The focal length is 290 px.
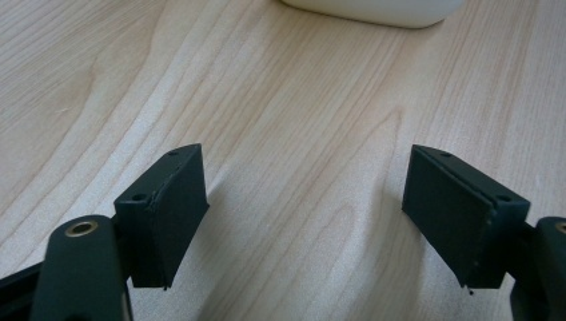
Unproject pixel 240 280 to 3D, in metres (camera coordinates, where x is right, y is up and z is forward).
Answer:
(-0.013, -0.038, 0.092)

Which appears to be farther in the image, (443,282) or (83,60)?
(83,60)

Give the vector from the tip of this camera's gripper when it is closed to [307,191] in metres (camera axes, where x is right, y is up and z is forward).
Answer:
(-0.001, -0.004, -0.008)

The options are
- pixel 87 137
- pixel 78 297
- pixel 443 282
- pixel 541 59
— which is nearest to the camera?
pixel 78 297

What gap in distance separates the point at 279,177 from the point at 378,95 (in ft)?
0.19

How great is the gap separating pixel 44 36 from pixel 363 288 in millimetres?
182

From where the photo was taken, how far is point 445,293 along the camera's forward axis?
0.09 metres

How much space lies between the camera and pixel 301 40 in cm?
14.1

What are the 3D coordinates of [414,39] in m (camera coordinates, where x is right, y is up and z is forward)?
(0.065, 0.060, 0.142)

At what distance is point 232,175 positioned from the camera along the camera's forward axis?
108 mm

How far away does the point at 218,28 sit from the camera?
14.4cm

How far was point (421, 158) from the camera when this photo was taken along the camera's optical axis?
3.22 inches

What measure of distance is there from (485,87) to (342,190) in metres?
0.08

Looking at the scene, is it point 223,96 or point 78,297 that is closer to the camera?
point 78,297

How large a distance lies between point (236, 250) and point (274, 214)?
17 mm

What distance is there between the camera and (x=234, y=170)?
109 mm

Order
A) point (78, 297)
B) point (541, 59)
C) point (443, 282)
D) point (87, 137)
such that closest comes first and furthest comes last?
point (78, 297) < point (443, 282) < point (87, 137) < point (541, 59)

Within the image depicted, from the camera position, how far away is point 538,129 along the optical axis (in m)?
0.12

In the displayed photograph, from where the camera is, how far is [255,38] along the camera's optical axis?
14.1 cm

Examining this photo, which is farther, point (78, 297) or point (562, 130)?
point (562, 130)

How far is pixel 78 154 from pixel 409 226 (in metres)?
0.13

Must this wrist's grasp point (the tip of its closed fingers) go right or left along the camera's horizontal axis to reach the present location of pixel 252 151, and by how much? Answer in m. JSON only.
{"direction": "left", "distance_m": 0.021}

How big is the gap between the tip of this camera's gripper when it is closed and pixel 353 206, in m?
0.02

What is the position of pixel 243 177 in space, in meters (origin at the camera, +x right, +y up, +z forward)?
(-0.015, -0.006, 0.108)

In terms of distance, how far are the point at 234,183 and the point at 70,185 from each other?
0.199 ft

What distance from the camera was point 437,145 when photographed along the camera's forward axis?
0.377 ft

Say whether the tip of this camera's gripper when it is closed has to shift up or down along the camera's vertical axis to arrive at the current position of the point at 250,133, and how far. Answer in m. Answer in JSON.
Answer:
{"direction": "up", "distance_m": 0.019}
